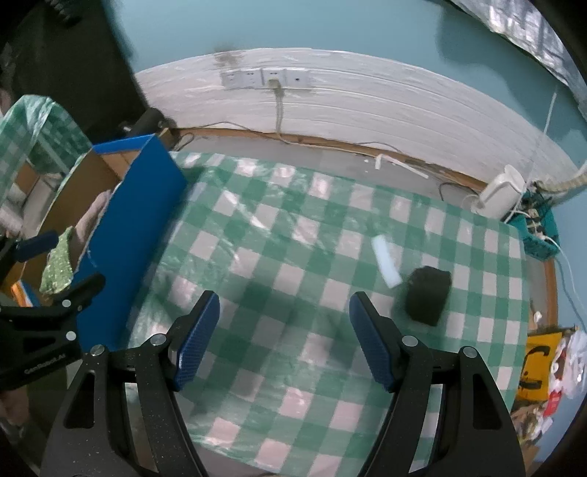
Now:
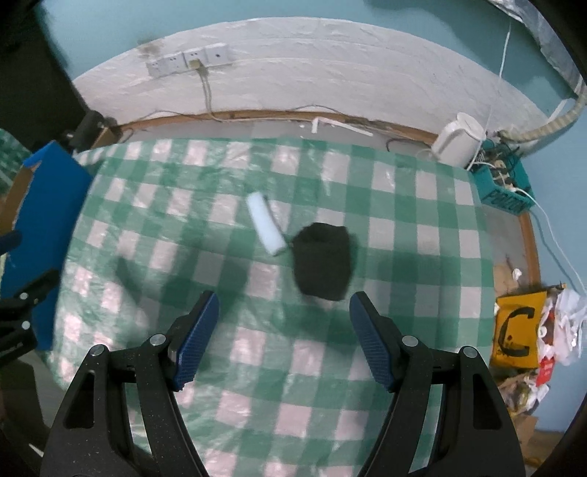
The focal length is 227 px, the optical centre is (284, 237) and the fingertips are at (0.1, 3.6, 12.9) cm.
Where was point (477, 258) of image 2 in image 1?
[519, 301]
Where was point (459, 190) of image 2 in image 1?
[511, 245]
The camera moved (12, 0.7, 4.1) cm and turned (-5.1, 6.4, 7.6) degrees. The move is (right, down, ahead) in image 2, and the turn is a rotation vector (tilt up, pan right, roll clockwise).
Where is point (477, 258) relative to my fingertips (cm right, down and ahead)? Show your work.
In image 1: (519, 301)
Lens distortion: too large to triangulate
Estimated depth ≈ 19.6 cm
Right of the camera ≈ 23.1 cm
Down from the camera ≈ 2.5 cm
Offset = (right, down, depth) - fingertips = (23.1, 2.5, 19.6) - (0.1, 3.6, 12.9) = (23.0, -1.1, 6.7) cm
Is that point where the fingertips would close? no
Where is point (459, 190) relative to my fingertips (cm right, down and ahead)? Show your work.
In image 1: (511, 245)
Lens distortion: too large to triangulate
Estimated depth ≈ 22.6 cm
Right of the camera ≈ 22.9 cm
Down from the camera ≈ -6.2 cm
Offset = (right, down, depth) - fingertips = (22.9, -6.2, 22.6) - (0.1, 3.6, 12.9) = (22.8, -9.8, 9.7) cm
Is that point where the fingertips would close? no
